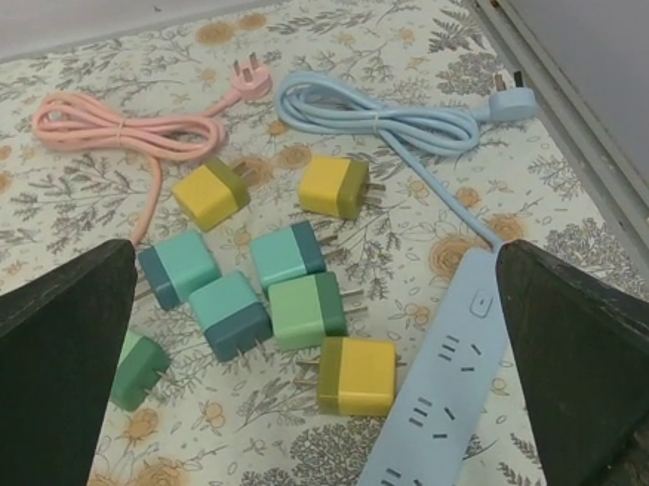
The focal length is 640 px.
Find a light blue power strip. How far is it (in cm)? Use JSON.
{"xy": [411, 471], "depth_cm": 33.1}
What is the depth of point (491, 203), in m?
0.475
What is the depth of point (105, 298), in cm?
13.0
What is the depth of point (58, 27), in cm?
67.5
